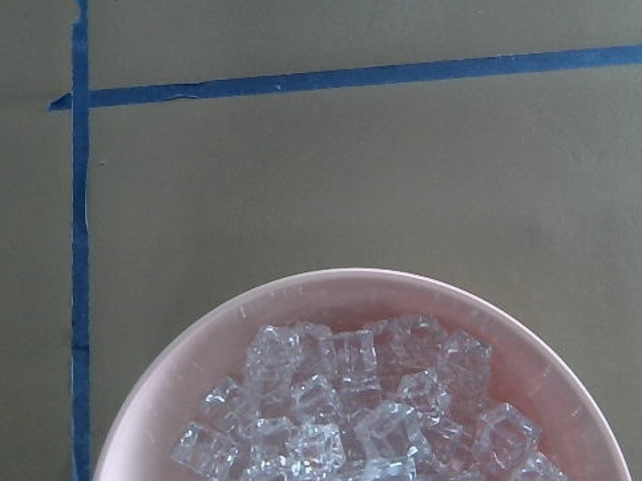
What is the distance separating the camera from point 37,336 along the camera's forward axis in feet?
1.153

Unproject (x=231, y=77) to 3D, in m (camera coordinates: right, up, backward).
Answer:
(-0.050, 0.092, -0.348)

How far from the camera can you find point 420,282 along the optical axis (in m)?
0.227

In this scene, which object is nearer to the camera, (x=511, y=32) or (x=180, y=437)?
(x=180, y=437)

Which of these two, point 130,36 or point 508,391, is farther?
point 130,36

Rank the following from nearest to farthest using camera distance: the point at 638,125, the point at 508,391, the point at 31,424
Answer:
the point at 508,391 → the point at 638,125 → the point at 31,424

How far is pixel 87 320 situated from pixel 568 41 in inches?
11.98

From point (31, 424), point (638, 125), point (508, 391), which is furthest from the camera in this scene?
point (31, 424)

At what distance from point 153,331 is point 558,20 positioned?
0.914 ft

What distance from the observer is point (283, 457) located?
0.281 meters

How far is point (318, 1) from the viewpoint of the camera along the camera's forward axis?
345mm

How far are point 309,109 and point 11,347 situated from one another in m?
0.213

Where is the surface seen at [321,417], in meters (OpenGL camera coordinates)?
(0.000, -0.081, -0.283)

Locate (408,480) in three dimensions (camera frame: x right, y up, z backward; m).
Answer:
(0.039, -0.108, -0.275)

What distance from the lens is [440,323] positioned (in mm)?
273

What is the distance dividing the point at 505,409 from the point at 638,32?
8.35 inches

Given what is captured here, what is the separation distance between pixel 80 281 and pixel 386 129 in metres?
0.190

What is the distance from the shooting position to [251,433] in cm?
28.6

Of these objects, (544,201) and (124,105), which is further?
(124,105)

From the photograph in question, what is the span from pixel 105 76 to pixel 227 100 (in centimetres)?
7.3

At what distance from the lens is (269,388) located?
0.285 metres

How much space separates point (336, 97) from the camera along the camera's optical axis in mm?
339

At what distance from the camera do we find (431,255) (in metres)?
0.326
